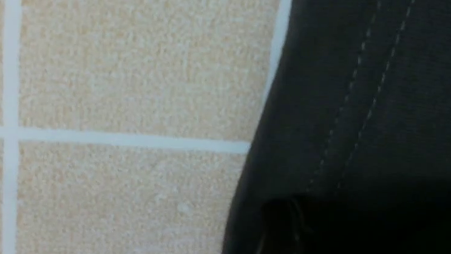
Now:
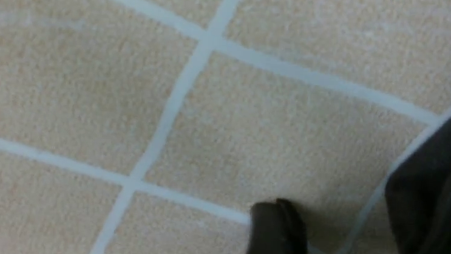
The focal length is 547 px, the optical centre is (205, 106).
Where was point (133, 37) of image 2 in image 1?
out of view
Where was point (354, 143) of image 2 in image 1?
out of view
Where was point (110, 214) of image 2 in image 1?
out of view
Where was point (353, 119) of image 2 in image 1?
out of view
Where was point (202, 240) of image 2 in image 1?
out of view
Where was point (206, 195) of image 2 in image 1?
out of view
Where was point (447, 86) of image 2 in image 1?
out of view
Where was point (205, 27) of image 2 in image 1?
out of view
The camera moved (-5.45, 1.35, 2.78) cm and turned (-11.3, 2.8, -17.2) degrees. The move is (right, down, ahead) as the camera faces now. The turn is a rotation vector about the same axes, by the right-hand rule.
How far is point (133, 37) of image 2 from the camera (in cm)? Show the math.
In image 1: out of view, so can't triangulate
Depth ≈ 8.9 cm
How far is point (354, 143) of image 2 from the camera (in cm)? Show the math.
In image 1: out of view, so can't triangulate
Depth ≈ 10.5 cm
